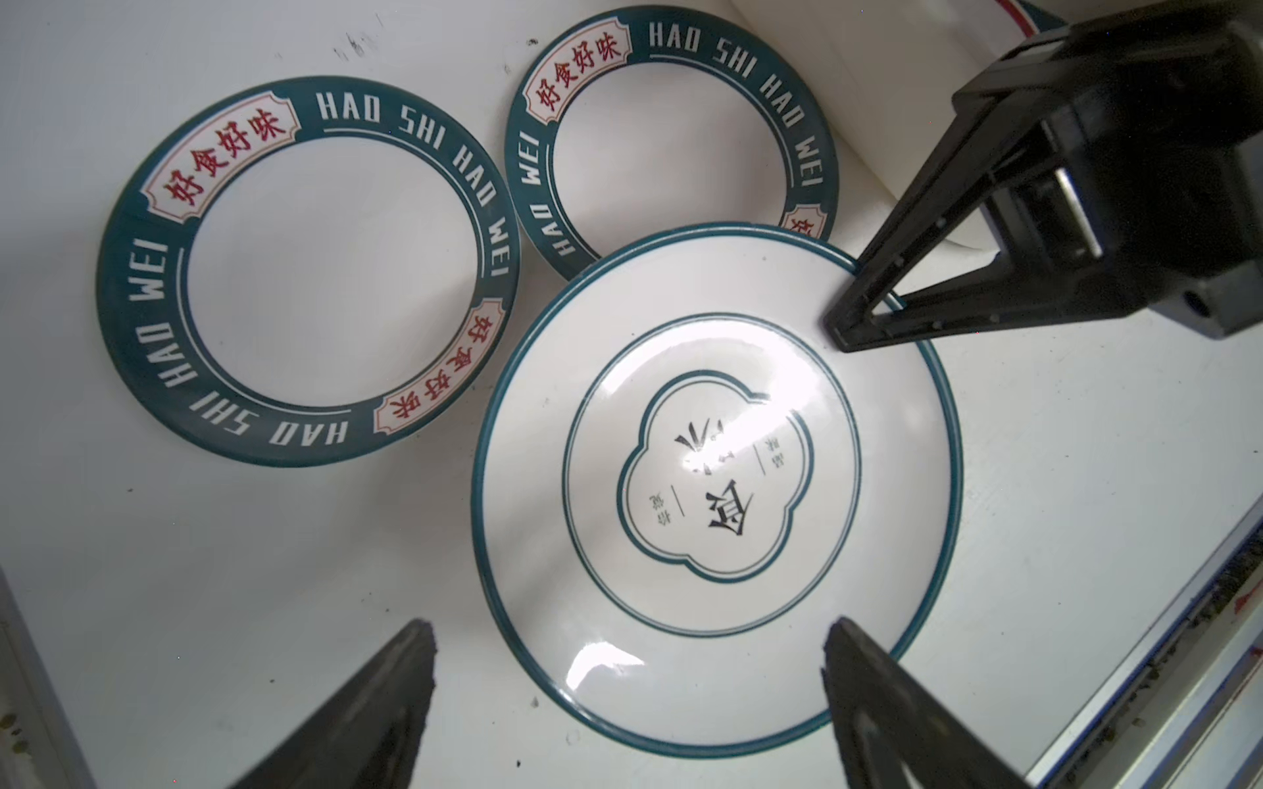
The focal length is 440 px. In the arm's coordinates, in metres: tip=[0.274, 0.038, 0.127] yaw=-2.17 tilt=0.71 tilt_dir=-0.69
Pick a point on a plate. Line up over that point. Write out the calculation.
Plate: pixel (691, 138)
Going straight down, the gripper lands at: (610, 586)
Offset right in the picture: about 0.049 m
Offset up in the picture: about 0.219 m
Picture right, in the arm's axes = (cos(yaw), sin(yaw)) = (cos(-2.17), sin(-2.17)) = (-0.564, -0.826)
Picture up, in the arm's axes = (-sin(yaw), cos(yaw)) = (0.826, -0.564)
Move = offset right * picture right + offset up * picture up = 0.049 * (-0.564, -0.826) + 0.219 * (0.826, -0.564) = (0.153, -0.164) m
Goal = tip + move = (0.274, 0.038) + (0.153, -0.164) = (0.427, -0.126) m
Distance to move = sqrt(0.153^2 + (-0.164)^2) = 0.224 m
Lined up before the move (within 0.02 m)? 0.224 >= 0.02, so no
